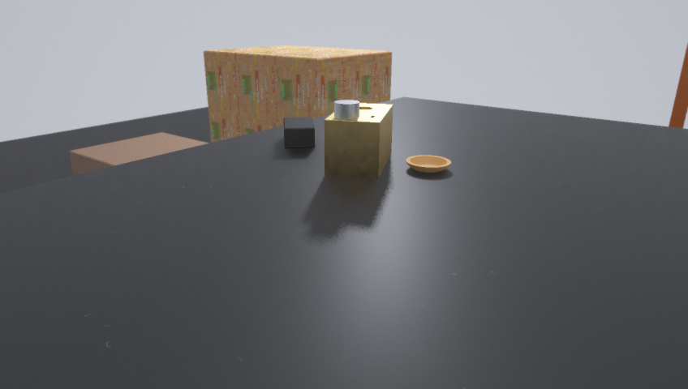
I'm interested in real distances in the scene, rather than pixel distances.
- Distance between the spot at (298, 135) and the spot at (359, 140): 15.2cm
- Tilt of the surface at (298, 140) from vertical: 0 degrees
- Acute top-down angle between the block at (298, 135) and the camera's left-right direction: 83 degrees
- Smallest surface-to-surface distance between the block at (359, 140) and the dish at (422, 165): 2.5cm
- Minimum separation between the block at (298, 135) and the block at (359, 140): 4.3cm
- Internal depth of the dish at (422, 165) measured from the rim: 0.7cm
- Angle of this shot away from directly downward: 70 degrees
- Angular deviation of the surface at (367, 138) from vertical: 0 degrees
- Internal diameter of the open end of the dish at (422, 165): 4.4cm
